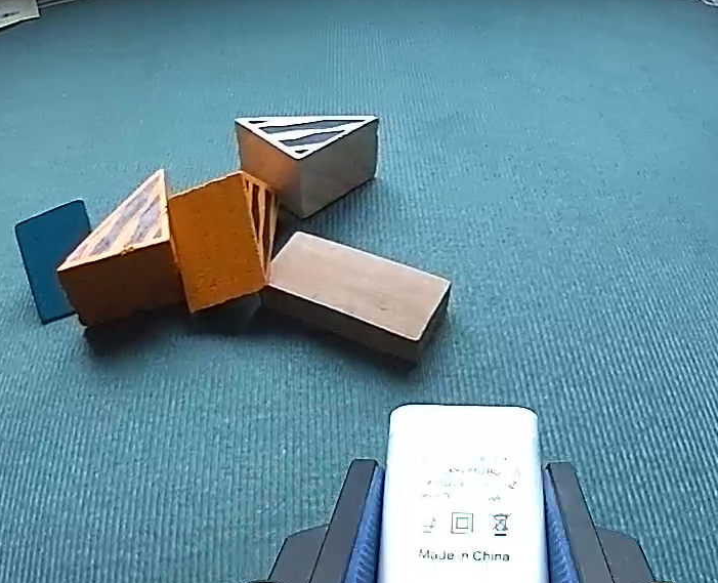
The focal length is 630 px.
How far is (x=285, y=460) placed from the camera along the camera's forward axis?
18.1cm

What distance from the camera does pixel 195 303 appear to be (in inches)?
8.25

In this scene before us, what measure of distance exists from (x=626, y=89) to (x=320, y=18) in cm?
19.5

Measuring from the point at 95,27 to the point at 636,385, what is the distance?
1.339 feet

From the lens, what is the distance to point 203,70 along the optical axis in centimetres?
33.8

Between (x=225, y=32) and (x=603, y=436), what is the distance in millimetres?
325

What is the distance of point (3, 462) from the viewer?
0.589 feet

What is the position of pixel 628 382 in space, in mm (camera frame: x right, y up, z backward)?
(89, -30, -194)

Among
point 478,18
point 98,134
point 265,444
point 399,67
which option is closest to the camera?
point 265,444

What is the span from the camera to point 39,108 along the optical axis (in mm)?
323

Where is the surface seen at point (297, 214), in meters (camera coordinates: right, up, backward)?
(-0.025, 0.030, -0.250)

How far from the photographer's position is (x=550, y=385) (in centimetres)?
19.5

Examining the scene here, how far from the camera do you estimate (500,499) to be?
0.102 m

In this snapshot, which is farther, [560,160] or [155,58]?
[155,58]

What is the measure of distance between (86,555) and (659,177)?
0.279 meters

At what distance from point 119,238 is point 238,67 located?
6.86 inches

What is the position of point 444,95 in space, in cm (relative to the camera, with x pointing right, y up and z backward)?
(4.2, 10.1, -31.4)

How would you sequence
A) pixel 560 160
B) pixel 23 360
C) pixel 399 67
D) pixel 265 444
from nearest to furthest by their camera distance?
1. pixel 265 444
2. pixel 23 360
3. pixel 560 160
4. pixel 399 67

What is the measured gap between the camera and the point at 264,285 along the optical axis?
210 mm

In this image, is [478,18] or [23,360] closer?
[23,360]

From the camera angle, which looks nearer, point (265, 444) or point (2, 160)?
point (265, 444)

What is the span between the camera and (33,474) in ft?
0.580

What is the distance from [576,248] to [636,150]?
0.087 meters
